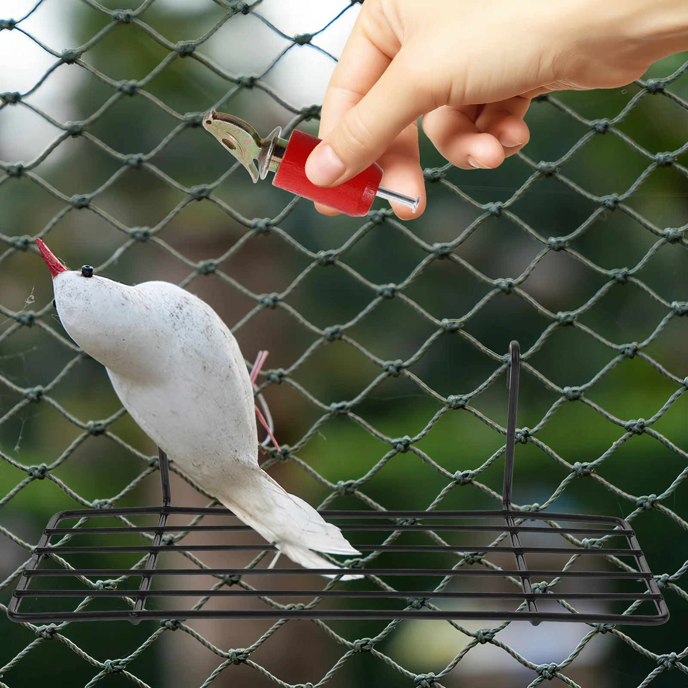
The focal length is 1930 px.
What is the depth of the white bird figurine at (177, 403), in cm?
93.7
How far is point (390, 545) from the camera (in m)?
1.056
